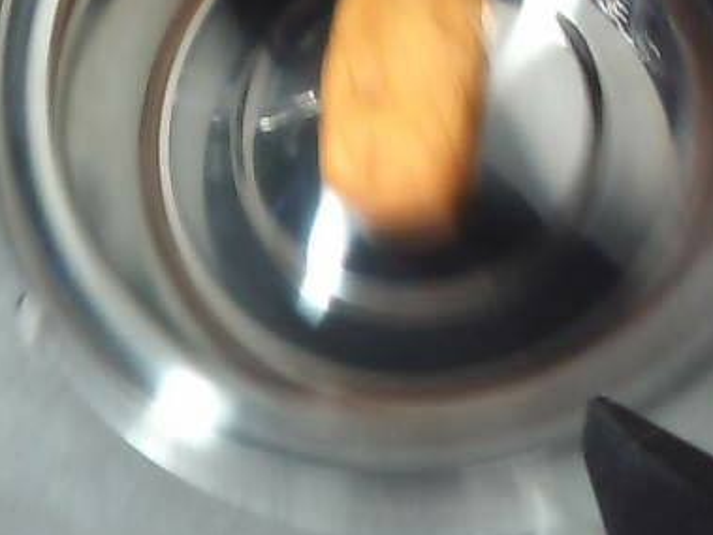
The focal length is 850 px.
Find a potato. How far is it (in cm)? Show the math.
Pixel: (407, 85)
Opposite edges: (320, 83), (485, 89)
Span in pixels = √((485 - 320)² + (89 - 83)²) = 165 px
Real span ≈ 5.0 cm
Depth = focal length × real span / span in pixels = 850 × 5.0 / 165 = 25.8 cm
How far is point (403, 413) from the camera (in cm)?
21.0
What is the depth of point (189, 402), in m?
0.217
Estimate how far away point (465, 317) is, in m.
0.316
